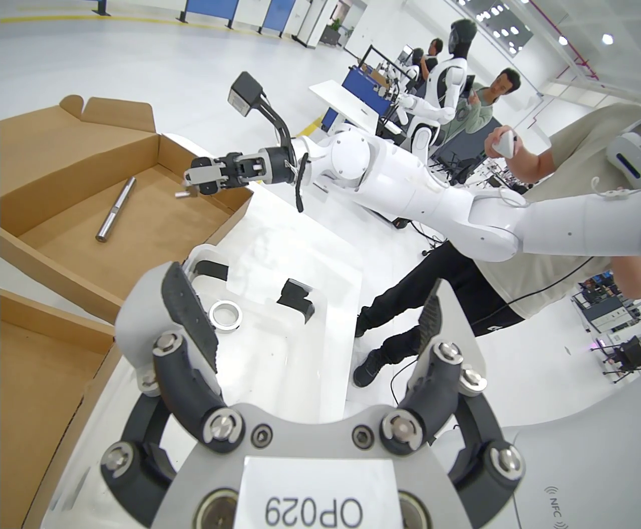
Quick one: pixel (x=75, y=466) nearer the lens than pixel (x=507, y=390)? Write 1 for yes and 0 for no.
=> 1
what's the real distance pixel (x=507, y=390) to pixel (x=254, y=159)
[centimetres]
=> About 253.5 cm
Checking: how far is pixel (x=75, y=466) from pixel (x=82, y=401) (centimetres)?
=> About 6.5 cm
